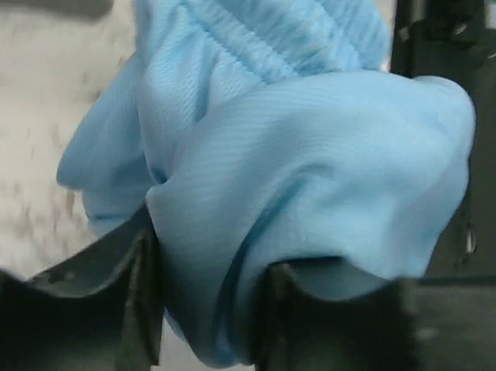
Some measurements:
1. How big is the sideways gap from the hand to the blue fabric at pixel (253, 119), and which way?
Close to 0.012 m to the right.
